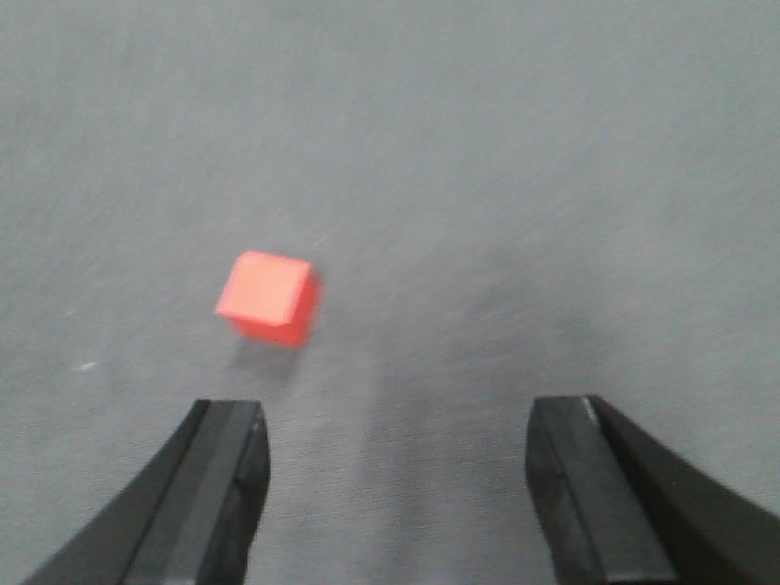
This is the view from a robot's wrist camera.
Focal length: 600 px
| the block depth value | 30.5 centimetres |
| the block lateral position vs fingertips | 5.9 centimetres to the left |
